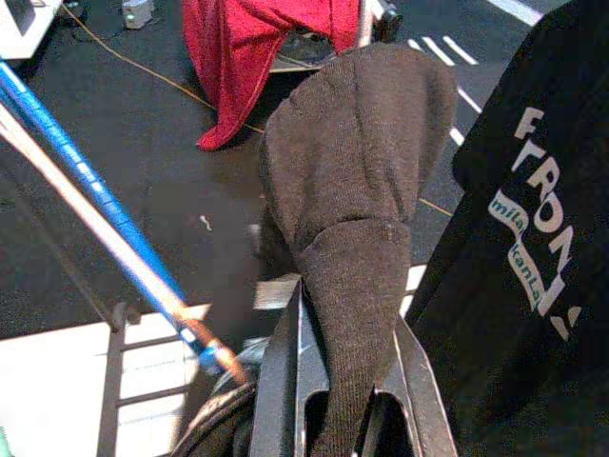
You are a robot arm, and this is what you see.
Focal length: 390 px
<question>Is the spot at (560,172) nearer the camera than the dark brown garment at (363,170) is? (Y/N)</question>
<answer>N</answer>
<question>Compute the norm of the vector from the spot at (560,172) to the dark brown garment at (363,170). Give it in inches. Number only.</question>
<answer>13.1</answer>
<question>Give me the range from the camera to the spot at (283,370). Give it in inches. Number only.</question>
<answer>2.7</answer>
